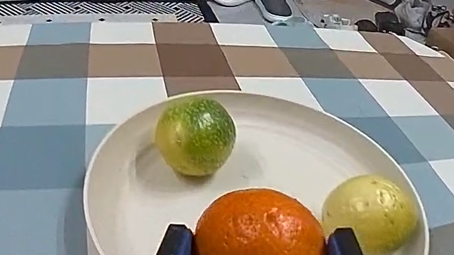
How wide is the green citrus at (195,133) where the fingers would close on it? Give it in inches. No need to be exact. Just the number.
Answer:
2
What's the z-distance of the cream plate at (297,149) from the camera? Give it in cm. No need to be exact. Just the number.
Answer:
35
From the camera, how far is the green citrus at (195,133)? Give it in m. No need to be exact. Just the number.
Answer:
0.27
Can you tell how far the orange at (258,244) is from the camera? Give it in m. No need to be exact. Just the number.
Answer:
0.12
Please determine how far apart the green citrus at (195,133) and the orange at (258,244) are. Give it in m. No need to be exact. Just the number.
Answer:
0.16
